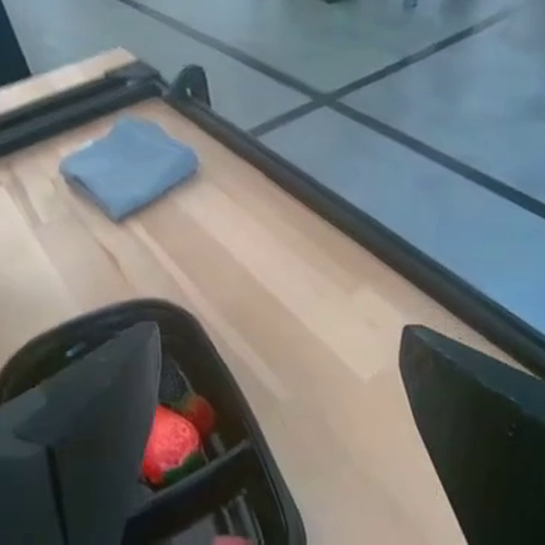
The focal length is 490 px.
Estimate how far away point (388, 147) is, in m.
2.100
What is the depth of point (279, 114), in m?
2.404
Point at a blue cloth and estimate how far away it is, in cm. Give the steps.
Location: (135, 164)
Opposite edges: (87, 196), (169, 136)
Apparent size = sqrt((169 - 87)**2 + (196 - 136)**2) = 102 px
Real size ~ 12.1 cm
Depth = focal length * real size / apparent size = 490 * 12.1 / 102 = 58.1 cm
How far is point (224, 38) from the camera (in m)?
3.196
